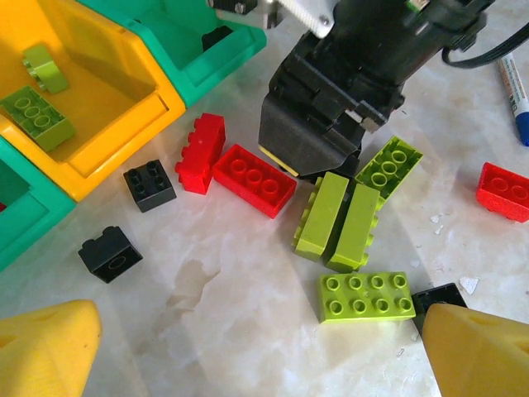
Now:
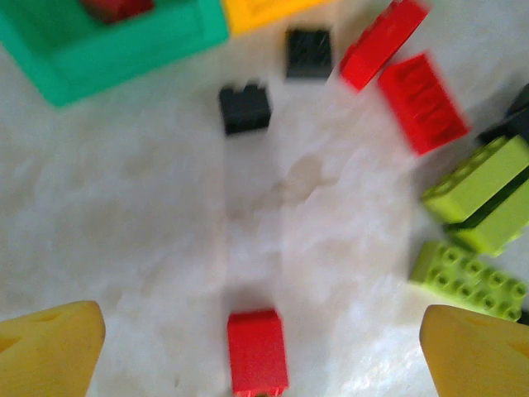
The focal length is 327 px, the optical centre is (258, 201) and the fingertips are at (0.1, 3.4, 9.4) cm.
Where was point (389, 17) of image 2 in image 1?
[196, 130]
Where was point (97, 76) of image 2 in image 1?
out of view
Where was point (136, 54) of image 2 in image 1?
out of view
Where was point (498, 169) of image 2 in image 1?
[327, 198]
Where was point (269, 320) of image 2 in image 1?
out of view
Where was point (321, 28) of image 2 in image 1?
[150, 160]
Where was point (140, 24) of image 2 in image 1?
out of view
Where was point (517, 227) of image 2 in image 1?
[365, 233]
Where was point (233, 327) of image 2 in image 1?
out of view
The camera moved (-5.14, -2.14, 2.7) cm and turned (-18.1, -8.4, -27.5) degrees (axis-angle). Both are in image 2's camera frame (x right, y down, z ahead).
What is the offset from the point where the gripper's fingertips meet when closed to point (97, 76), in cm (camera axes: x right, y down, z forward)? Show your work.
Same point in image 1: out of view, so can't triangulate
Estimated depth ≈ 19.6 cm
Right of the camera ≈ -9.8 cm
Down from the camera ≈ -7.6 cm
Offset = (right, down, depth) - fingertips = (-9.8, -7.6, 19.6) - (0.1, 3.4, 9.4) = (-9.9, -11.0, 10.2) cm
If I closed now, would that point be between the fingertips? no
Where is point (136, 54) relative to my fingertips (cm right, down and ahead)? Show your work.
Same point in image 1: out of view, so can't triangulate
Estimated depth ≈ 19.7 cm
Right of the camera ≈ -7.5 cm
Down from the camera ≈ -9.0 cm
Offset = (right, down, depth) - fingertips = (-7.5, -9.0, 19.7) - (0.1, 3.4, 9.4) = (-7.6, -12.4, 10.3) cm
If I closed now, would that point be between the fingertips? no
